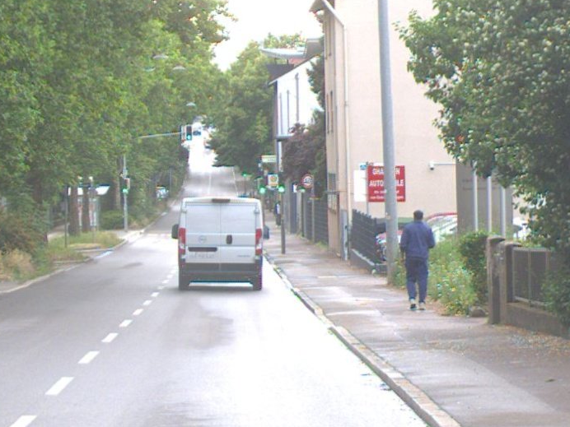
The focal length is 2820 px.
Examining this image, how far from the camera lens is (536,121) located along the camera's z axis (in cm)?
3351

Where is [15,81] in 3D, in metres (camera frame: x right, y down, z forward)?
(-5.81, -2.84, 60.73)

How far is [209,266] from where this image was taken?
6669cm

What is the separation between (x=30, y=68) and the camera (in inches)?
2449

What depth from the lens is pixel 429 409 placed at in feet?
79.7

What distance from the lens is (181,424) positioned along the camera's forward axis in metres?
22.5

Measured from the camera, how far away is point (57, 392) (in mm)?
25893

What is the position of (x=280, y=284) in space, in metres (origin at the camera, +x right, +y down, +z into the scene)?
(-0.11, 1.69, 67.82)

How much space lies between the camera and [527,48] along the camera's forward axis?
3260 cm

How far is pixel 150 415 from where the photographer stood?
924 inches

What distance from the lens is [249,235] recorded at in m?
67.0

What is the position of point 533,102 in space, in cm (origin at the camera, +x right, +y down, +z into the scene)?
(294, -130, 3343)
